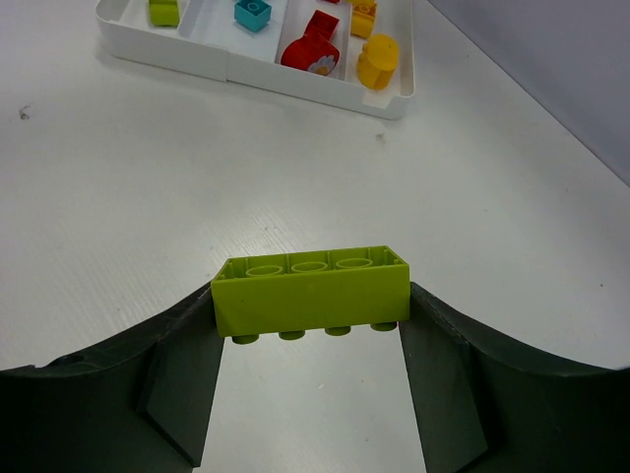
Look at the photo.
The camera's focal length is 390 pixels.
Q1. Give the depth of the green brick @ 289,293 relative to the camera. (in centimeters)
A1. 12.4

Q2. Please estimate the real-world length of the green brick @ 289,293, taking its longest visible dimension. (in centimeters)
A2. 6.4

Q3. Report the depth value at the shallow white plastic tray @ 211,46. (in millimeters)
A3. 388

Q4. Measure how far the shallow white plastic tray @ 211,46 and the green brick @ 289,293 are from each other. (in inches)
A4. 13.7

